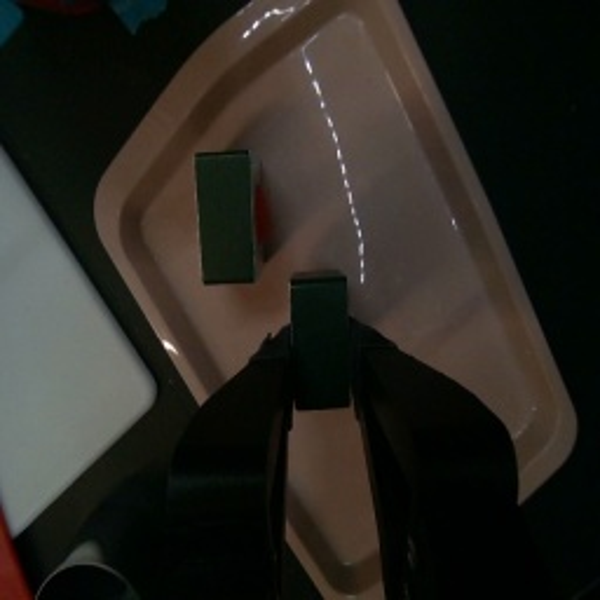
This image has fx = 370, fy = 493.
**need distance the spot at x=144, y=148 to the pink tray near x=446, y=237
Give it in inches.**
approx. 5.5 inches

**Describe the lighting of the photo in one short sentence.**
The photo is dimly lit, with a few bright reflections on shiny surfaces.

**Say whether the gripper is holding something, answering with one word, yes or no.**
Yes

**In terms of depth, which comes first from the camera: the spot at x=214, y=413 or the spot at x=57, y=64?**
the spot at x=214, y=413

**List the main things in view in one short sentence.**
A pinkish tray, two dark green blocks, a black gripper and a flat white board are in view.

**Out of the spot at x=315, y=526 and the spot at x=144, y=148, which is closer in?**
the spot at x=144, y=148

